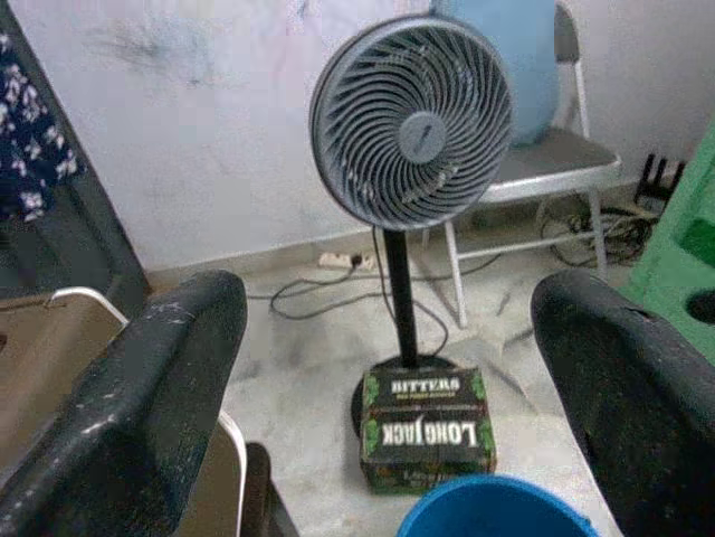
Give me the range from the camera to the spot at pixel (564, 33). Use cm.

111.4

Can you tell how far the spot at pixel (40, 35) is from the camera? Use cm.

104.3

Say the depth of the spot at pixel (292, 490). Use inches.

34.5

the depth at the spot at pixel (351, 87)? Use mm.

513

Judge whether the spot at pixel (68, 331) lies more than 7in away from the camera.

Yes

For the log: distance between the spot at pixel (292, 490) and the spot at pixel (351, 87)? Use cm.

74.0

